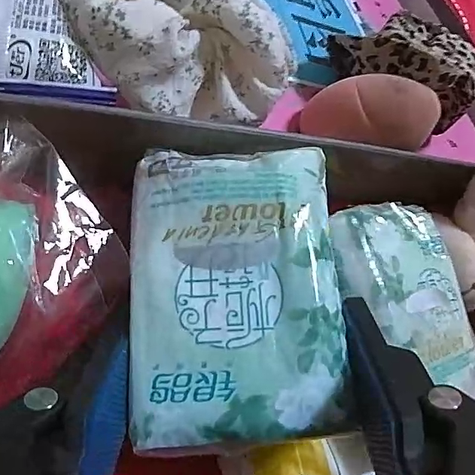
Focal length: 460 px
the green tissue pack @ (231,303) how wide
A rough figure will do. Tell me briefly.
5 cm wide.
please estimate depth for the box @ (115,126)
A rough figure will do. Answer in a sentence.
That's 12 cm.
